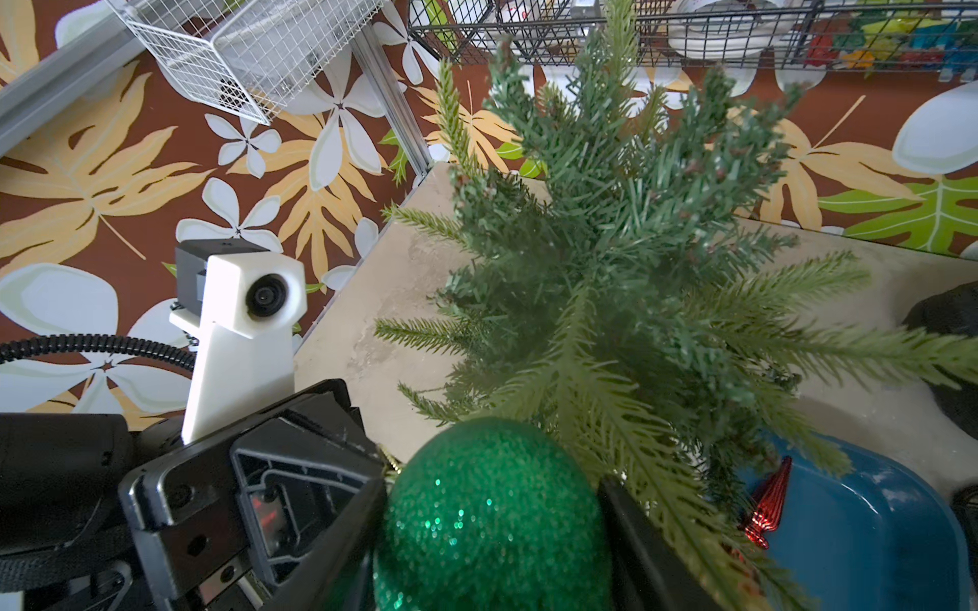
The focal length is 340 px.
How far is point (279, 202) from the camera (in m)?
0.578
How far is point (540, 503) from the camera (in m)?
0.072
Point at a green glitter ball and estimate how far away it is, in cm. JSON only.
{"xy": [494, 539], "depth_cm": 6.8}
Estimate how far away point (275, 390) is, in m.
0.180
